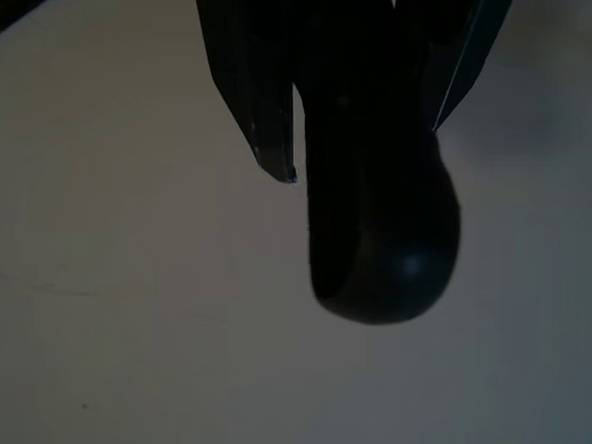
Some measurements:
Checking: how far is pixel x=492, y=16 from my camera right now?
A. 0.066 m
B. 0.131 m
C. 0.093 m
A. 0.066 m

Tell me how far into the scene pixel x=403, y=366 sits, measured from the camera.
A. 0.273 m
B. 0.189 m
B. 0.189 m

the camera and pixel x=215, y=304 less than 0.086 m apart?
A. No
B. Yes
A. No

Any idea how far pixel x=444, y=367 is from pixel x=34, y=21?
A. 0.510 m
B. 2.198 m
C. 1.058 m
A. 0.510 m

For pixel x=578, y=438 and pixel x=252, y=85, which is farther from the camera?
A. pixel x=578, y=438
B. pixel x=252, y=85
A. pixel x=578, y=438

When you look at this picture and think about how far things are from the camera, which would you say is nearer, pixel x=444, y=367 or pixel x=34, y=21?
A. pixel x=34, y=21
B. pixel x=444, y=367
B. pixel x=444, y=367

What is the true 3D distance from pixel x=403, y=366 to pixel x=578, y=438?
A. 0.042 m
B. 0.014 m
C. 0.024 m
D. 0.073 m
D. 0.073 m

